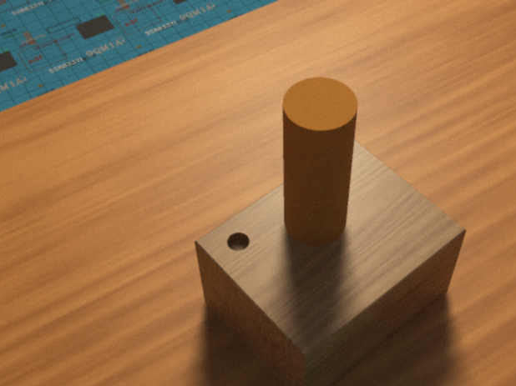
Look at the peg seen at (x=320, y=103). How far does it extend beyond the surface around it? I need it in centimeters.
~6.1cm
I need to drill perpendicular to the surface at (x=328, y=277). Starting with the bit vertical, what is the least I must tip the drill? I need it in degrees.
~0°
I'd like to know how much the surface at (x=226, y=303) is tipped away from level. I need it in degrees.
~90°
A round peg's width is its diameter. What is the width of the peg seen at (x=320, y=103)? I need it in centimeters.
~2.3cm
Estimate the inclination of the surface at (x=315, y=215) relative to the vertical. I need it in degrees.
~0°
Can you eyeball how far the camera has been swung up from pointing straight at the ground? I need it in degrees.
~38°
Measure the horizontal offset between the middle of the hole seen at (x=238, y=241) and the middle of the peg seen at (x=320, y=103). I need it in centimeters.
~3.0cm
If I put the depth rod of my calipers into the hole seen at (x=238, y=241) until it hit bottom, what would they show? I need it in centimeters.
~0.4cm
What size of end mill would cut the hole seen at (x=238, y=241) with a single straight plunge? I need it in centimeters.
~0.8cm
